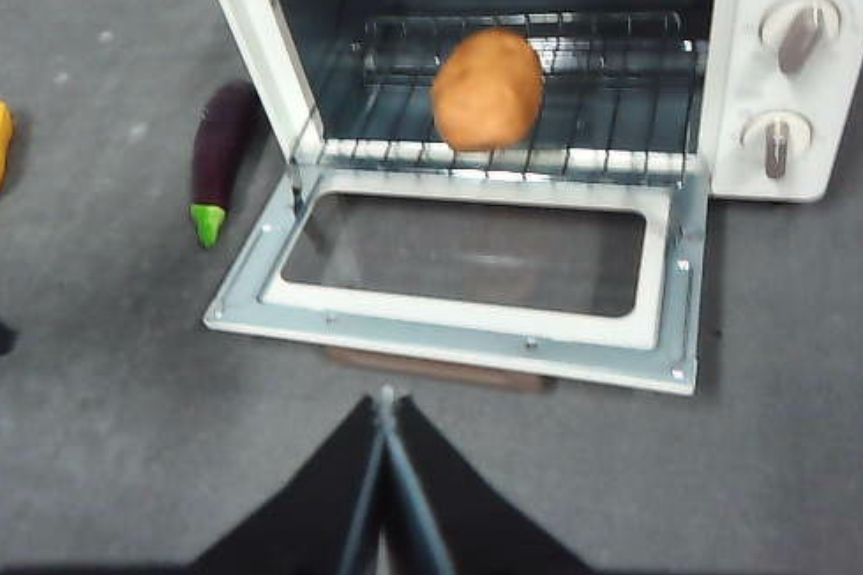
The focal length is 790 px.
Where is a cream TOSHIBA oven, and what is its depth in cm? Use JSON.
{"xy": [669, 20], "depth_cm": 59.6}
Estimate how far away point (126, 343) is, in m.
0.55
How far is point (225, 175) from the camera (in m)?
0.62
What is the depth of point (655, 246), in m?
0.47
